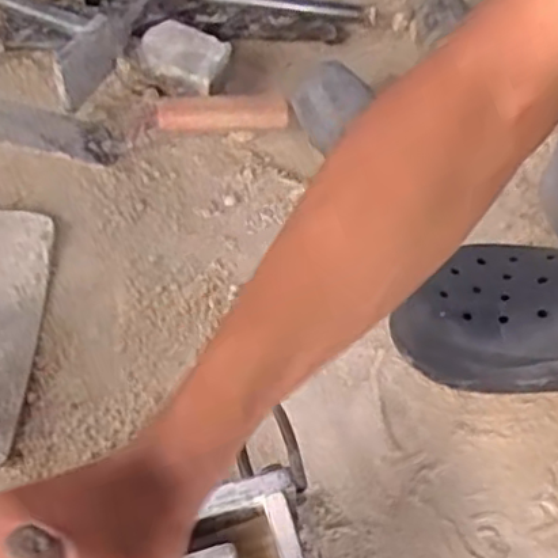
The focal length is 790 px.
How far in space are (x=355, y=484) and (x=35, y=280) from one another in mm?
311

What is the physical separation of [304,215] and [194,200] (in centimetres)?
37.6

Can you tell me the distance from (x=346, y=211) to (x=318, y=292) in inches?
1.54

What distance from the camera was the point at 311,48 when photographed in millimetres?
849

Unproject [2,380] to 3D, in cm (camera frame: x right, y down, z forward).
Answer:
(-21.3, 8.0, 62.4)

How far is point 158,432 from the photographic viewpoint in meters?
0.336

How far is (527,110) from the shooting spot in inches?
14.49

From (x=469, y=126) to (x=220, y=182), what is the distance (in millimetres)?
413

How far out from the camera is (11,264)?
2.230ft

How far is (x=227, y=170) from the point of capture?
0.761m

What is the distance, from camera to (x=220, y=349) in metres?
0.349

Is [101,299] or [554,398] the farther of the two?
[101,299]

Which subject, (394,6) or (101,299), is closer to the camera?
(101,299)

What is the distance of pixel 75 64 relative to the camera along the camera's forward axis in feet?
2.399

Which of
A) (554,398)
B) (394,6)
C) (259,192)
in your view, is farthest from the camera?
(394,6)

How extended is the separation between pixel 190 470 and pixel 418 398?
31.7 cm

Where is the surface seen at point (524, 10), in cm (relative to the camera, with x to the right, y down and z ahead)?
(10.5, -11.3, 34.4)

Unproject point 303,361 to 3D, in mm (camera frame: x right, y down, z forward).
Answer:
(11, 38, 362)

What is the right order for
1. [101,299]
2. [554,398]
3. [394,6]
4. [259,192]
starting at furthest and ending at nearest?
[394,6] → [259,192] → [101,299] → [554,398]

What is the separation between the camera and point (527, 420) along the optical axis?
58.8cm

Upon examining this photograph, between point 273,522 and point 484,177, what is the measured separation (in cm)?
22.1

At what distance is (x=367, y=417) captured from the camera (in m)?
0.607
